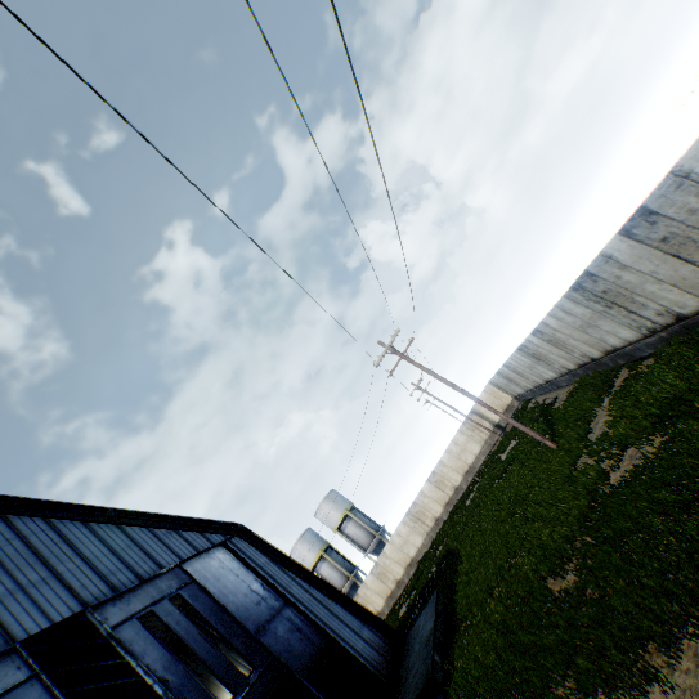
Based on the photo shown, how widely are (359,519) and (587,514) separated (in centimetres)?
4074

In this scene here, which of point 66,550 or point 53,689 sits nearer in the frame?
point 53,689

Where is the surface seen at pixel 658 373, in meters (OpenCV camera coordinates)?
(9.10, 0.75, 12.17)

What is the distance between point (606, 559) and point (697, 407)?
407 cm

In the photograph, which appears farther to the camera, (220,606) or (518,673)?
(220,606)

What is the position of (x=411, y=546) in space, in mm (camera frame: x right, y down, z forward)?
(6244, 20043, 41246)

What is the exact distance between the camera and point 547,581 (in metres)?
12.1

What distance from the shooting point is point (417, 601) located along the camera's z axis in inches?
1136

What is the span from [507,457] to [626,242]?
2209 cm

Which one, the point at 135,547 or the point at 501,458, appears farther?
the point at 501,458

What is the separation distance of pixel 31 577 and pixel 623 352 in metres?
22.3

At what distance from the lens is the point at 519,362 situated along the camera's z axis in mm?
26964

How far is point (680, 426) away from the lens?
960 cm

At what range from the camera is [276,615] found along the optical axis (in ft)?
60.0

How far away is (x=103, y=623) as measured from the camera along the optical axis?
12840 mm

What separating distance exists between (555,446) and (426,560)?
23.0 meters

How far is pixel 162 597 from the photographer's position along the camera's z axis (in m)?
15.2

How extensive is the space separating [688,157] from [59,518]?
863 inches

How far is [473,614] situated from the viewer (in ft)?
50.1

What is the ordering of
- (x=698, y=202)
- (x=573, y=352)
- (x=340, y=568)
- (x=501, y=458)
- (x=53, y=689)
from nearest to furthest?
(x=698, y=202) < (x=53, y=689) < (x=573, y=352) < (x=501, y=458) < (x=340, y=568)

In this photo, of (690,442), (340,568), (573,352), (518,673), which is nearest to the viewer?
(690,442)

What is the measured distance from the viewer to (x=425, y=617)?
21.0m

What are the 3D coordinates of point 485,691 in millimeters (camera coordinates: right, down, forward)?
(3565, 8979, 10563)
